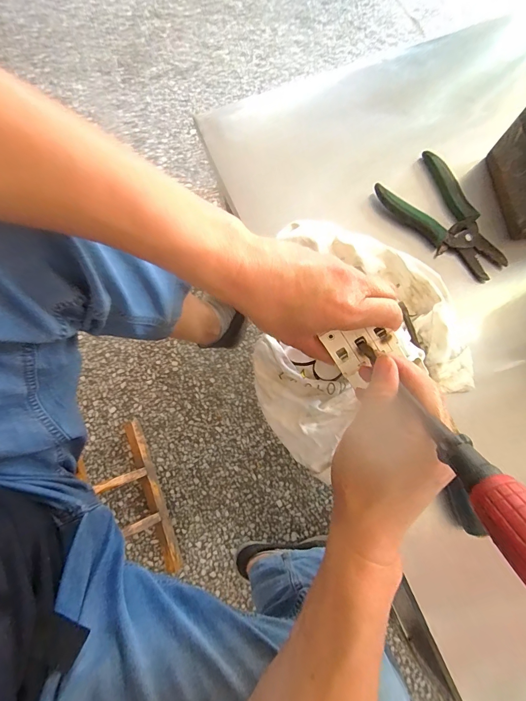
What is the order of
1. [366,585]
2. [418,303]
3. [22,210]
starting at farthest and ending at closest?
[418,303] → [366,585] → [22,210]

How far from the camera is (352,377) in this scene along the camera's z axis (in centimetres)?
30.5

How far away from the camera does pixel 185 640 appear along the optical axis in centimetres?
33.0

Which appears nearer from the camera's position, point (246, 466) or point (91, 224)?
point (91, 224)

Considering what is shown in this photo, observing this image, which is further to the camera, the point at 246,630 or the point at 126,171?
the point at 246,630

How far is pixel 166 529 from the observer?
727 millimetres

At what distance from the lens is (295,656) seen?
0.242 meters

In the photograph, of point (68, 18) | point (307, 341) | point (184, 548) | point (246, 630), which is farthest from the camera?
point (68, 18)

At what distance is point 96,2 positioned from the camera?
1.108 metres

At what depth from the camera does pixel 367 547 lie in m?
0.226

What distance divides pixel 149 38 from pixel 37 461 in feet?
4.175

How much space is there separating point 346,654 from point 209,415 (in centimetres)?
61.2

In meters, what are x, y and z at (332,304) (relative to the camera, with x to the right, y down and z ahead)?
(0.050, -0.032, 0.251)

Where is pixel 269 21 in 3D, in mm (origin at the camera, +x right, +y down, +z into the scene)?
(19, -1011, 1082)

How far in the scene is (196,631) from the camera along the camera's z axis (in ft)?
1.107

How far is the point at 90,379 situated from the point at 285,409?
2.071ft

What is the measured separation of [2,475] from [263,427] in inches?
20.64

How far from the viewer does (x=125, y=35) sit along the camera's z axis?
3.499 feet

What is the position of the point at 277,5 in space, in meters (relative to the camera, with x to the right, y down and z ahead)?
(0.045, -1.070, 1.093)

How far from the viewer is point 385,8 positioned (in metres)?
1.115

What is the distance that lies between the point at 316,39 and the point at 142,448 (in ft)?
4.229

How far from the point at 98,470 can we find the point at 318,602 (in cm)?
67.5
